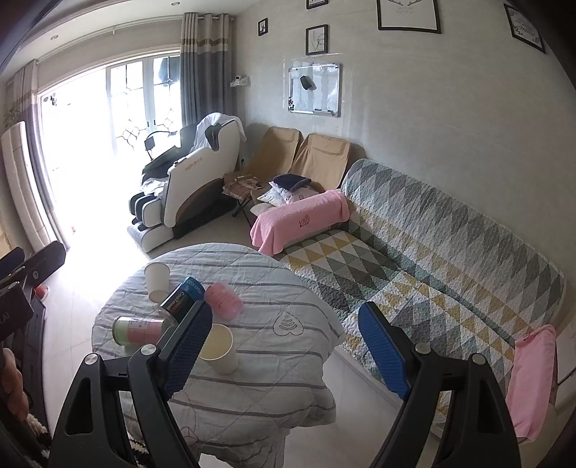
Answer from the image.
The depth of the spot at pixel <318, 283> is 3.4 feet.
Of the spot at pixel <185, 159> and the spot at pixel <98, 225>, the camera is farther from the spot at pixel <98, 225>.
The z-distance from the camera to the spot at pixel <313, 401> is 1.2 feet.
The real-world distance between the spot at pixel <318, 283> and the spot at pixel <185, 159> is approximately 4.9 feet.
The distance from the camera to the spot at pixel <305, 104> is 5.2 feet.
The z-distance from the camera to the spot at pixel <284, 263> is 3.7 feet.
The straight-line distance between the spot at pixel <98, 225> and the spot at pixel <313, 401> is 10.0 feet.
